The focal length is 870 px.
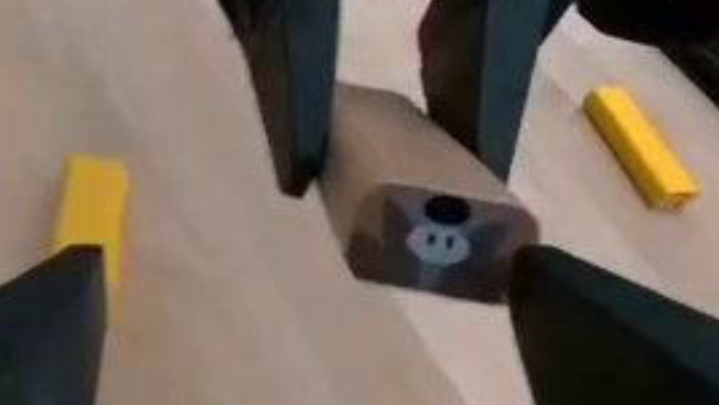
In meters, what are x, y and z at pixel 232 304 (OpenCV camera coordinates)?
(-0.048, 0.038, 0.324)

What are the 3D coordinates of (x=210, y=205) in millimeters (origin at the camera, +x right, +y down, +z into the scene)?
(-61, 1, 349)

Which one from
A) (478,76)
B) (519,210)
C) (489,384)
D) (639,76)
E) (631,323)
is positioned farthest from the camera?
(639,76)

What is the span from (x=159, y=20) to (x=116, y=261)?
152mm

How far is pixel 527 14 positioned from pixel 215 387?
0.189 m

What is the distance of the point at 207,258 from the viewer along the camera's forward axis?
33.3 cm

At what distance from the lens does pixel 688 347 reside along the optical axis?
0.082m

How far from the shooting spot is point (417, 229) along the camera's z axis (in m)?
0.111

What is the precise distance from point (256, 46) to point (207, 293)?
0.185m

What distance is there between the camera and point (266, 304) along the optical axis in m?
0.331

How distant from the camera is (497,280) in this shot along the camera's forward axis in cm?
11.4

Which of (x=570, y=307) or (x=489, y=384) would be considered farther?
(x=489, y=384)

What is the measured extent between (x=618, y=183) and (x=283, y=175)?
1.179 feet

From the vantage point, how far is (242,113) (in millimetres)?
392

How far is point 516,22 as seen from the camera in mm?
156

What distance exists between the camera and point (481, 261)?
113 millimetres

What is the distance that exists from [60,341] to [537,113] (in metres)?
0.424

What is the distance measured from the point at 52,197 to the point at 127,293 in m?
0.050

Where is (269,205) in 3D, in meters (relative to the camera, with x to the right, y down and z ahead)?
(-0.038, 0.001, 0.362)

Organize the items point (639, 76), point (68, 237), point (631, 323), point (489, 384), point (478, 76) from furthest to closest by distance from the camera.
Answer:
1. point (639, 76)
2. point (489, 384)
3. point (68, 237)
4. point (478, 76)
5. point (631, 323)

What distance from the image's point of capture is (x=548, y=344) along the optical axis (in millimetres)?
102

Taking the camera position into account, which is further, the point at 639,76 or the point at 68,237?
the point at 639,76

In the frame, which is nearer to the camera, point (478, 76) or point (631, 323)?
point (631, 323)
